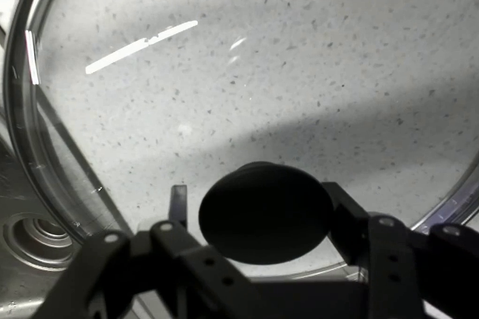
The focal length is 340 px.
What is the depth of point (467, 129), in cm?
19.0
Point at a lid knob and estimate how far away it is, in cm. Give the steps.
Position in the image: (265, 215)
Edges: (201, 201), (330, 227)
Apparent size = sqrt((330 - 201)^2 + (227 - 201)^2) = 132 px
Real size ≈ 5.8 cm
Depth = focal length * real size / apparent size = 340 * 5.8 / 132 = 14.9 cm
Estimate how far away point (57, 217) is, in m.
0.23
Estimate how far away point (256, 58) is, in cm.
17.7
